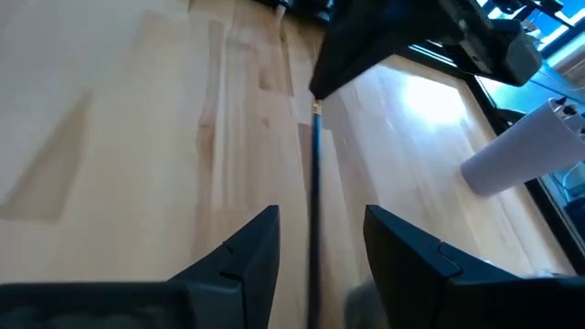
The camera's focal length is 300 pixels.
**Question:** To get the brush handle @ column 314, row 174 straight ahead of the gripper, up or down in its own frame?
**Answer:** down

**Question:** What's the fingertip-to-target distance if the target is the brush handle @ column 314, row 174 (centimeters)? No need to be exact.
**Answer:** 19 cm

